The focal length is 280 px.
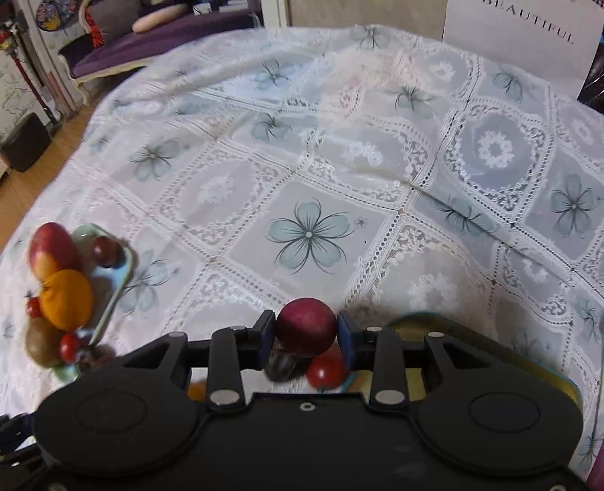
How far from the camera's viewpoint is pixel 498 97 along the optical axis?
26.0 centimetres

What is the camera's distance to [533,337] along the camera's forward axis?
0.214 metres

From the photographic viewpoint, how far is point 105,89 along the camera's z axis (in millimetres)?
1544

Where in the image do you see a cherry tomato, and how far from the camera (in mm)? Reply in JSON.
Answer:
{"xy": [325, 372], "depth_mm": 178}

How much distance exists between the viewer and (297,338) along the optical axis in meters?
0.126

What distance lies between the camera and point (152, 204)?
0.305 m

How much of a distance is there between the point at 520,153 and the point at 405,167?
0.151 meters

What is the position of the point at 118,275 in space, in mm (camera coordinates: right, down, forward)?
(-218, 29, 268)

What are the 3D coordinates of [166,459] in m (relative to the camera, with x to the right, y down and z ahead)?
(-0.025, 0.037, 0.035)

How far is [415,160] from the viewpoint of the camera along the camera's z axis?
0.259 m

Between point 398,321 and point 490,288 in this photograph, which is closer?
point 398,321

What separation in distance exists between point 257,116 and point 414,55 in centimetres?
26.9

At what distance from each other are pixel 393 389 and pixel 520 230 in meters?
0.310

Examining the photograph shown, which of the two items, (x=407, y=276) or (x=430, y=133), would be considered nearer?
(x=407, y=276)

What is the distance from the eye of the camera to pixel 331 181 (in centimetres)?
29.5

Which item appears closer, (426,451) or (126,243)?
(426,451)

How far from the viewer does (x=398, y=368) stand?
0.228ft

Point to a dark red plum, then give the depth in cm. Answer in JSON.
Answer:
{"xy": [307, 327], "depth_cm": 12.6}

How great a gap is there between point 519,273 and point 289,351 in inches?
11.20

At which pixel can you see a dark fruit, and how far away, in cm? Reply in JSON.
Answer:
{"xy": [281, 368], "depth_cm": 18.1}
